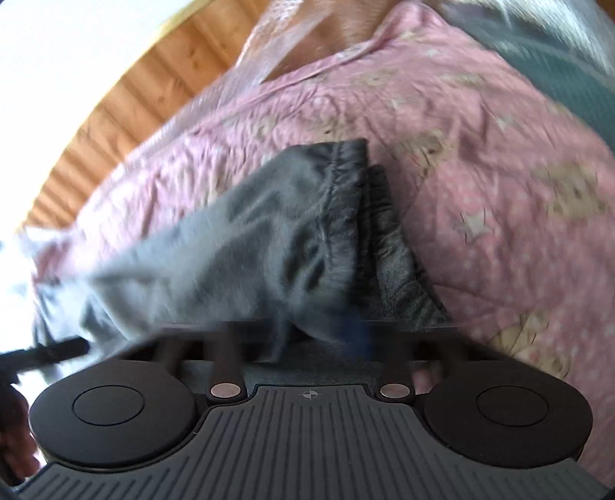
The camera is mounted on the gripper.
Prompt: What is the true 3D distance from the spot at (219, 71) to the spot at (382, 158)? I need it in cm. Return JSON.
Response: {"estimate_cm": 37.7}

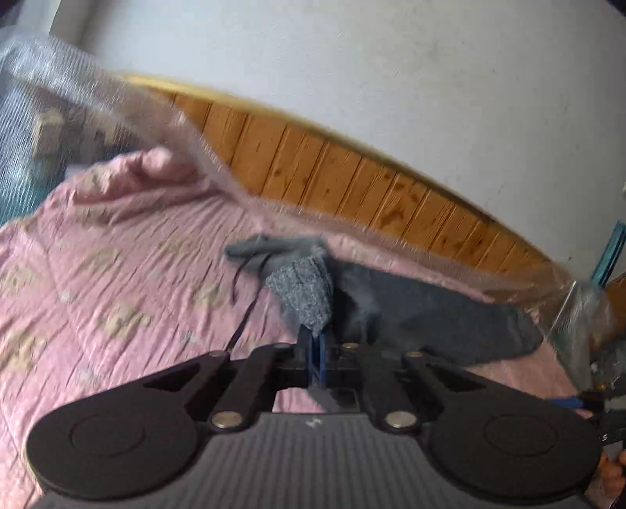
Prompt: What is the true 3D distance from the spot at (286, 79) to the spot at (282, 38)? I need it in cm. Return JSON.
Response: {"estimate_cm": 10.2}

